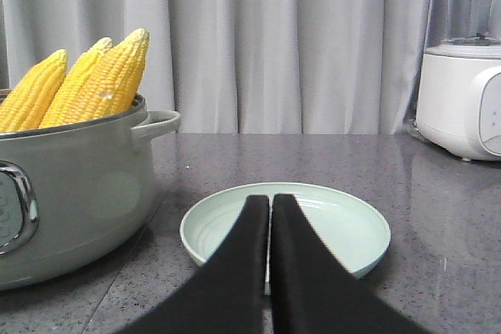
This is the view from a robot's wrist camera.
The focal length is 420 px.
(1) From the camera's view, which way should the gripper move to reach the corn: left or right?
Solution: left
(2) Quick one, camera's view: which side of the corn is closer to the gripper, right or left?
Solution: right
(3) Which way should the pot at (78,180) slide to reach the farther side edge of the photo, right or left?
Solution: right
